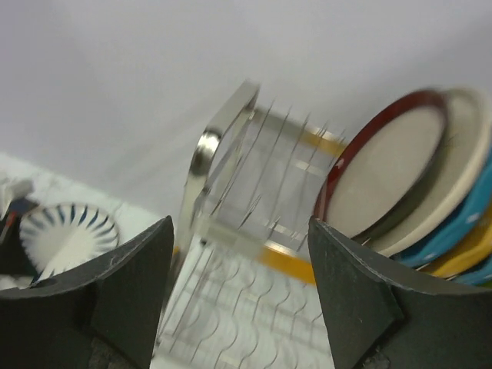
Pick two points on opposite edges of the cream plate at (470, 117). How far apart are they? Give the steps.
Real size ≈ 15.2 cm
Opposite edges: (402, 250), (482, 94)
Size in pixels = √((482 − 402)² + (250 − 94)²) = 175 px
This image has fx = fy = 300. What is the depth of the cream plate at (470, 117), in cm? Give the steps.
Depth = focal length × real size ÷ size in pixels = 300 × 15.2 ÷ 175 = 26.1 cm
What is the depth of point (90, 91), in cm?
56.1
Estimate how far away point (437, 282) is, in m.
0.072
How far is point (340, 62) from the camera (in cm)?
41.6
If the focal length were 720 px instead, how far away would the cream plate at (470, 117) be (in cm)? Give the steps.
Depth = focal length × real size ÷ size in pixels = 720 × 15.2 ÷ 175 = 62.5 cm
